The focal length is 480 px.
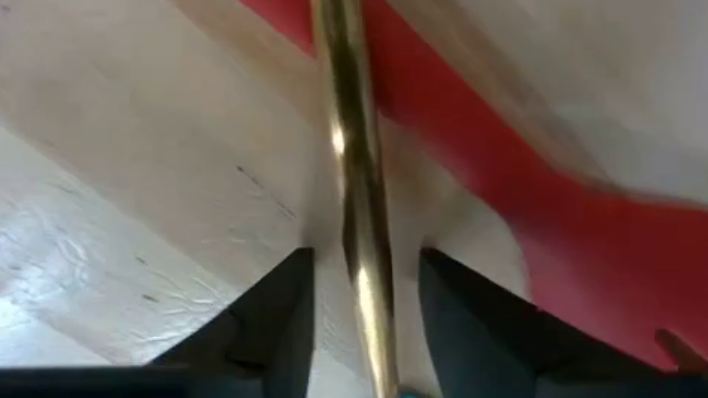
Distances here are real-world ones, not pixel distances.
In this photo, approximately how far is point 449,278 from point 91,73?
2.90 inches

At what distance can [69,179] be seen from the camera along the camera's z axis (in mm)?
92

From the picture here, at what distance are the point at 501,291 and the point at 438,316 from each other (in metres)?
0.015

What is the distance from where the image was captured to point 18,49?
0.078 meters

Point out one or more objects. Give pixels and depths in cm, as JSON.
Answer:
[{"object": "slim brass-coloured metal handle", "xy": [348, 136], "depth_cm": 8.2}, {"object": "flat red slotted spatula", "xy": [619, 234], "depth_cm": 9.3}]

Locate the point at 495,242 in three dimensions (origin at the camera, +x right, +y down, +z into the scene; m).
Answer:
(0.028, 0.008, 0.097)

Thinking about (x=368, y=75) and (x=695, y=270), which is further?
(x=695, y=270)

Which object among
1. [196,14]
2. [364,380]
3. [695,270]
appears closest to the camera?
[196,14]

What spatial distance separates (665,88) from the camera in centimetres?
7.9

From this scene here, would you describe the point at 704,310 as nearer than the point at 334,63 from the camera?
No

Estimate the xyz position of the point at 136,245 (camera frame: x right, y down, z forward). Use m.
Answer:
(-0.046, 0.010, 0.100)

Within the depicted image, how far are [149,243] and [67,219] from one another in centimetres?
1.7

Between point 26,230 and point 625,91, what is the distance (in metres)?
0.117

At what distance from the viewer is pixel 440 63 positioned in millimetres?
76

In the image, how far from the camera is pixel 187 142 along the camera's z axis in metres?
0.087

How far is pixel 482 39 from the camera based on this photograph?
0.074 meters

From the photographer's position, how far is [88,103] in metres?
0.083

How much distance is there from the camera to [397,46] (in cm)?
7.5
